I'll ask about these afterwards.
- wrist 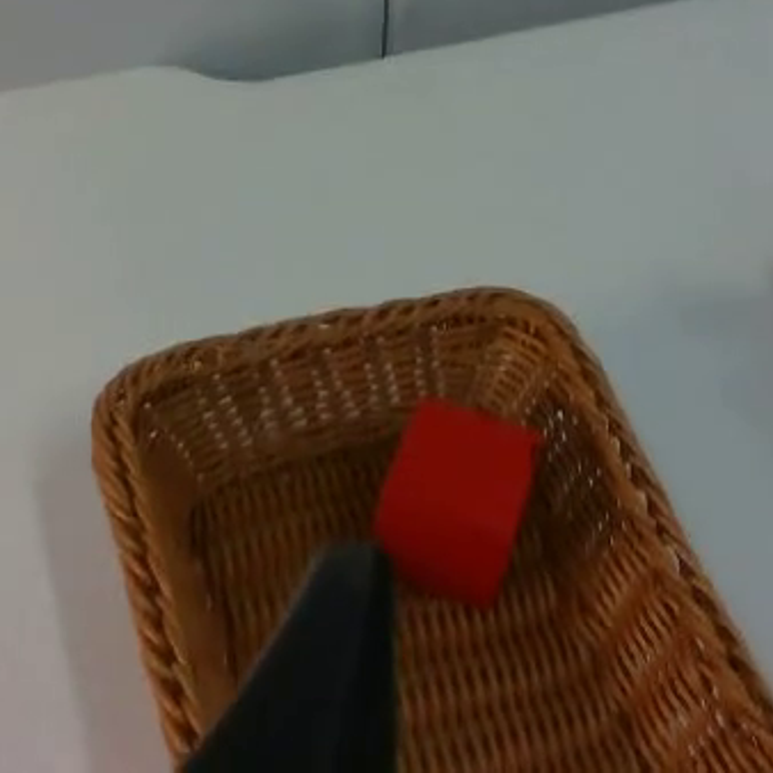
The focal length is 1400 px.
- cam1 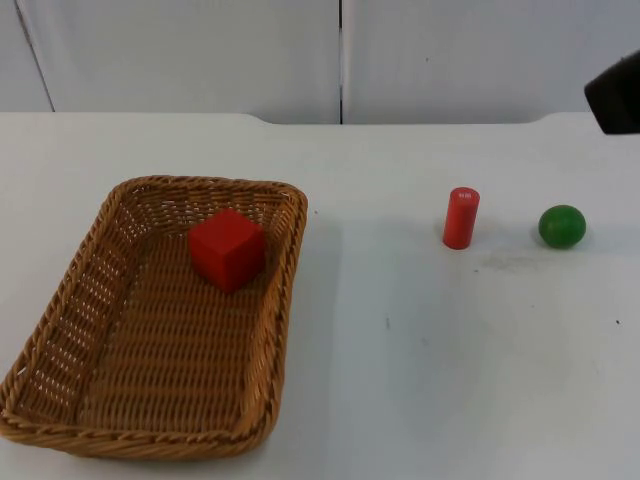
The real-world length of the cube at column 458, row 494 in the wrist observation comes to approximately 6.9 cm.
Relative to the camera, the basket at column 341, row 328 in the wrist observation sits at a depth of 53.4 cm.
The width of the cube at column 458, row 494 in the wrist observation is 4.8 cm.
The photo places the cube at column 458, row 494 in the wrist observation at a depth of 48.2 cm.
